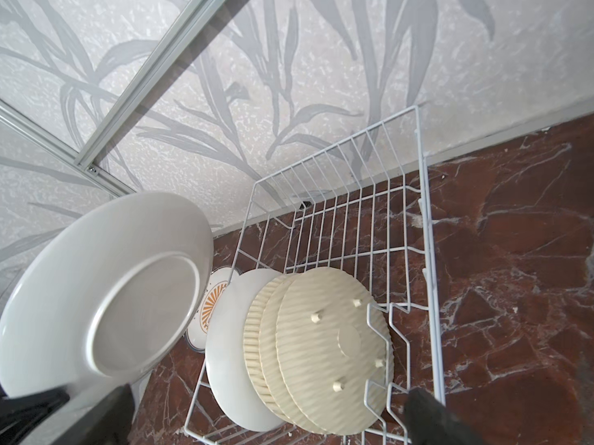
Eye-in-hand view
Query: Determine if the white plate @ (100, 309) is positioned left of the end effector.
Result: Yes.
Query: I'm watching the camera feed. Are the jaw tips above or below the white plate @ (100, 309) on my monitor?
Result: Below.
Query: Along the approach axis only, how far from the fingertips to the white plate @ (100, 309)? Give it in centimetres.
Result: ~9.1 centimetres.
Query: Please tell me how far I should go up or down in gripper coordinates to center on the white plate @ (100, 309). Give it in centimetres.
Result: 3.9 centimetres down.
